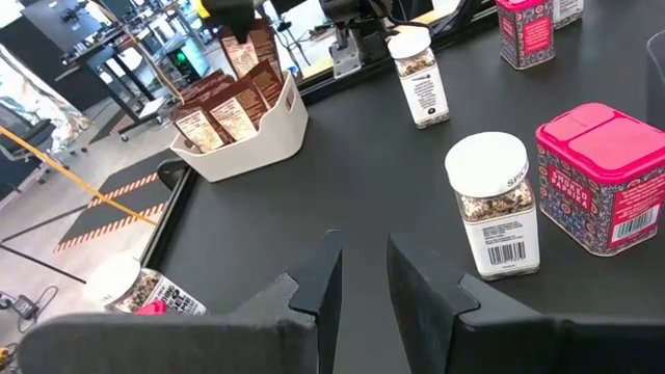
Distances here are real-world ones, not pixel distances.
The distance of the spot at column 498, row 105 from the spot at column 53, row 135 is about 6.15 meters.
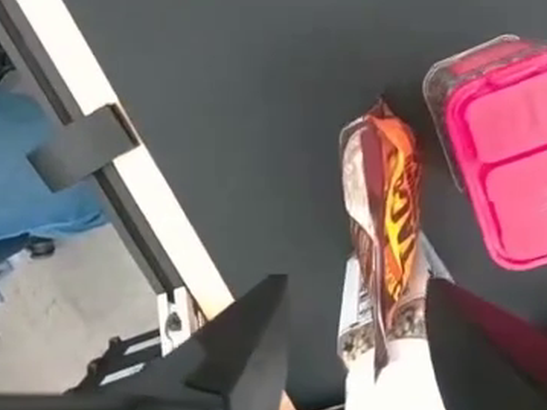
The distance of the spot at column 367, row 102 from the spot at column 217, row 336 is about 0.17 meters.
